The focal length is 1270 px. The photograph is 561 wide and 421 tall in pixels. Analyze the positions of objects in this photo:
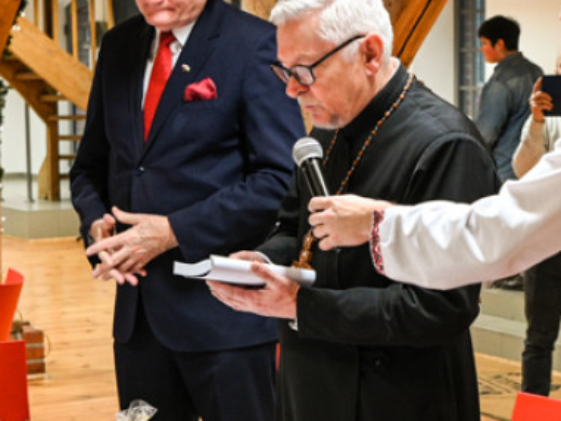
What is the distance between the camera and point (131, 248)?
3.00 metres

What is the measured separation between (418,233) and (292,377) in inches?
21.8

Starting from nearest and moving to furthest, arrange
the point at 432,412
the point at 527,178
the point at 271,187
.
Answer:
the point at 527,178 → the point at 432,412 → the point at 271,187

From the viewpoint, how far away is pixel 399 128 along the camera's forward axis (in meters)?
2.42

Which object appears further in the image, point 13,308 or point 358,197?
point 13,308

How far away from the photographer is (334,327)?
2.29 metres

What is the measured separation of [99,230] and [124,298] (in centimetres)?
18

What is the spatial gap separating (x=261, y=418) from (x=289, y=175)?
0.59 metres

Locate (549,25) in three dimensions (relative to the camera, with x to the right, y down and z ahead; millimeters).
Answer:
(2296, -1578, 10903)

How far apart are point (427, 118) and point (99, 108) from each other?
1233mm

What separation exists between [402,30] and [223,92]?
161 cm

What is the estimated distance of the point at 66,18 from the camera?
17.3m

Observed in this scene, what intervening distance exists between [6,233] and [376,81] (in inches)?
481

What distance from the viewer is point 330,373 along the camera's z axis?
7.88 feet

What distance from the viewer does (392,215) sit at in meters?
2.12

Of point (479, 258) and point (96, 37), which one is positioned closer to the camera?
point (479, 258)

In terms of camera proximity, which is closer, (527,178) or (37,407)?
(527,178)

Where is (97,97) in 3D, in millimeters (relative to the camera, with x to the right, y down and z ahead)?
(-486, -300, 3365)

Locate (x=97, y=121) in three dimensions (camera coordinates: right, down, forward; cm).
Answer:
(-49, -24, 339)

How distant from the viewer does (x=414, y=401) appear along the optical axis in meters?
2.35

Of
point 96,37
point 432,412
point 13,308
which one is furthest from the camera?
point 96,37

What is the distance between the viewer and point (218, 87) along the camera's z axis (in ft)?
10.2

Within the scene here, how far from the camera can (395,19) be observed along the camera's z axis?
4.58m
